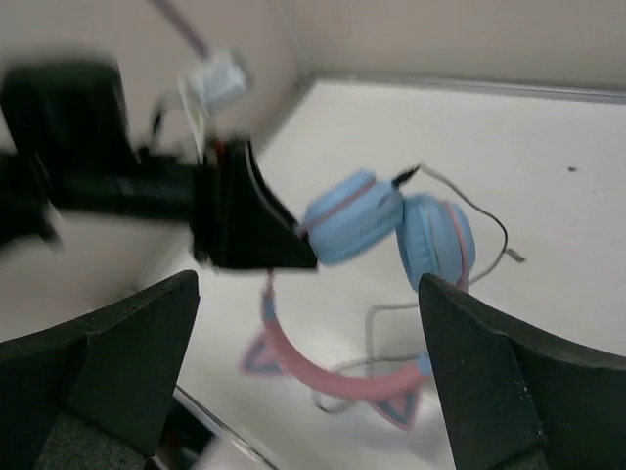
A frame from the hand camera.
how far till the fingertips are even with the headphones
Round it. For the fingertips to be even with the headphones, the arm must advance 12 cm.
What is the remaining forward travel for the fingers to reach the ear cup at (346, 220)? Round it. To be level with the ear cup at (346, 220), the gripper must still advance 11 cm.
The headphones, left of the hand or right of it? The side of the gripper that the headphones is on is the right.
